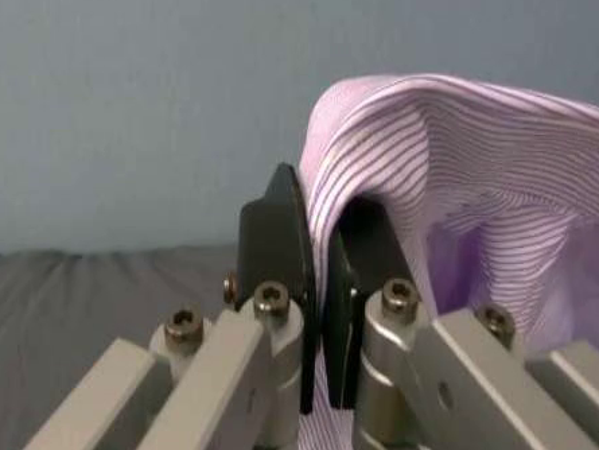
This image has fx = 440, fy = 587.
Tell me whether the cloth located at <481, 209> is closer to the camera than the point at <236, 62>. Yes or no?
Yes

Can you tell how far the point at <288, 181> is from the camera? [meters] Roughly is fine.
Approx. 0.13 m

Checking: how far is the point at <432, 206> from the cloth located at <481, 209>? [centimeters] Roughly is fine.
Approx. 2 cm

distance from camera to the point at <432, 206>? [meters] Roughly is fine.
Approx. 0.14 m

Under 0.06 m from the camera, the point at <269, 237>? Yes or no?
No

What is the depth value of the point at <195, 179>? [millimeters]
Approx. 582 mm

